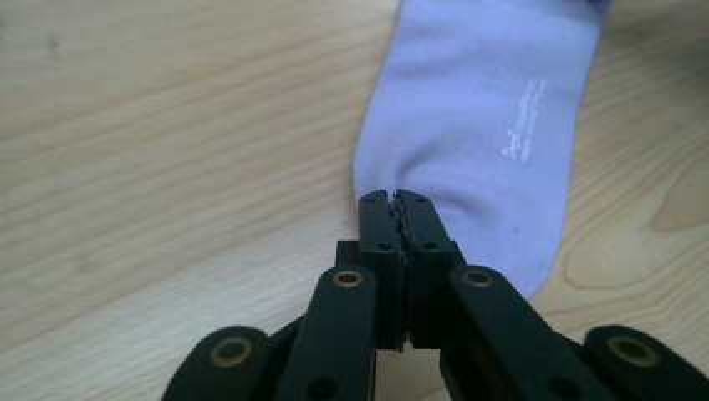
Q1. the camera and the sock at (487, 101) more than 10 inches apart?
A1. No

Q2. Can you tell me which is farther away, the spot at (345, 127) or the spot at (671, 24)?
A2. spot at (671, 24)

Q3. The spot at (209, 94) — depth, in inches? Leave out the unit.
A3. 5.7

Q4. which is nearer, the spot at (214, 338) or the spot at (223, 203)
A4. spot at (214, 338)

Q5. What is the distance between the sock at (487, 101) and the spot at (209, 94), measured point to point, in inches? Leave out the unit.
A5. 4.3

